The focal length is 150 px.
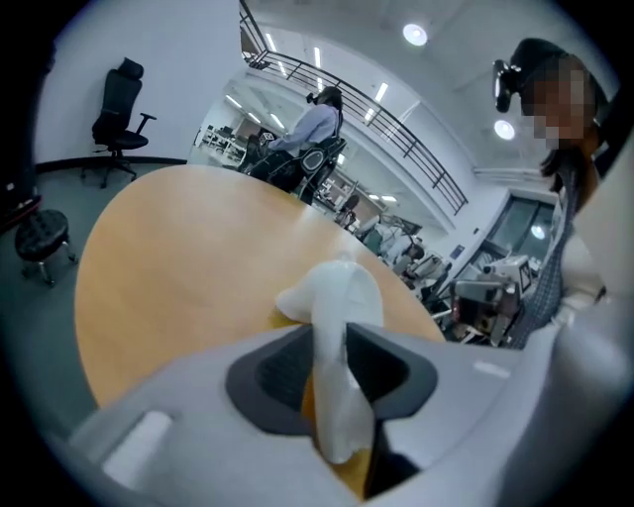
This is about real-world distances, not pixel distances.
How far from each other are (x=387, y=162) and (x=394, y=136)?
2.552ft

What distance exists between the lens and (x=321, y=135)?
0.812 meters

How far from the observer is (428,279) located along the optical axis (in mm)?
2987

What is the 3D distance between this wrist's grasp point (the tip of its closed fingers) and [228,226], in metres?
0.197

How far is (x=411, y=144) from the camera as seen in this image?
2.973 metres

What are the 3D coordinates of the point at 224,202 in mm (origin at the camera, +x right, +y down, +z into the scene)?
(-184, -96, 251)

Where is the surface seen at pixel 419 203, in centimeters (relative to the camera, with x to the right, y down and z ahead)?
(293.3, -143.8, 382.4)

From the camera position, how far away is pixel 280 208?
0.440 meters

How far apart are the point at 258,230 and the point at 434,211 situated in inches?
191.48

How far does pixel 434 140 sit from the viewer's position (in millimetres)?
2899

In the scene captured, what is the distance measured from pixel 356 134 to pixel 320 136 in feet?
10.097

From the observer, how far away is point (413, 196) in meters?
3.769

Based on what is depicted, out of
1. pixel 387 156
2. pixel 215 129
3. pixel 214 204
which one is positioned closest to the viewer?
pixel 214 204

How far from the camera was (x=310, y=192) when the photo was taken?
42.79 inches

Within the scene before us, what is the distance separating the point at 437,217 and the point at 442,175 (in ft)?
3.902

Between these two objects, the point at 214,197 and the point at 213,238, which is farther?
the point at 214,197

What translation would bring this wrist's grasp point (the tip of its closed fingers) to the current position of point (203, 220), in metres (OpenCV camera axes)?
(-0.171, -0.098, 0.065)

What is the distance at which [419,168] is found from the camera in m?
3.210

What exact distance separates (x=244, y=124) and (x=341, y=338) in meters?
7.416

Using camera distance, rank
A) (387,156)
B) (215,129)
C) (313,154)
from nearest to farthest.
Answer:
(313,154), (387,156), (215,129)

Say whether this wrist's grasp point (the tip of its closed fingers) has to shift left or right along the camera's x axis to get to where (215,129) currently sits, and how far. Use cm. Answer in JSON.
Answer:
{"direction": "left", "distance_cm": 400.6}

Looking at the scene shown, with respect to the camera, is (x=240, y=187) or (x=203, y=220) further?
(x=240, y=187)

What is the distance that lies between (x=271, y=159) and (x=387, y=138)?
371.5 cm

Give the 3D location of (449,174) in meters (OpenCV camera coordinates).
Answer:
(3.594, -2.159, 3.106)

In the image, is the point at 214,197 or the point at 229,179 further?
the point at 229,179

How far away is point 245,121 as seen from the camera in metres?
4.429
